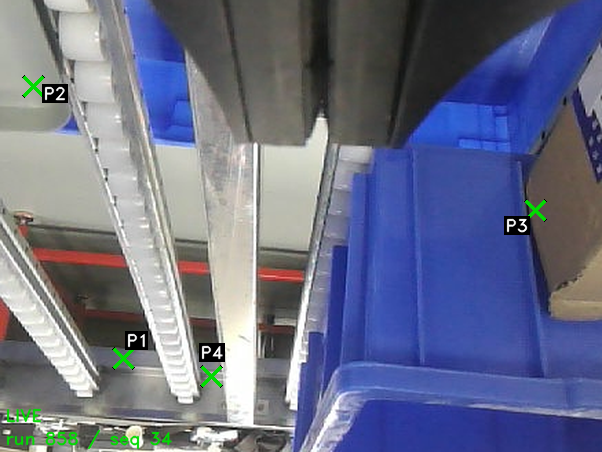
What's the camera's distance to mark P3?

15.5 in.

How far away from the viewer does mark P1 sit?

42.0 in.

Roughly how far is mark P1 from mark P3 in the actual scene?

32.3 in.

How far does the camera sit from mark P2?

16.5 in.

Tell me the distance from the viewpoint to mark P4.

39.9 in.

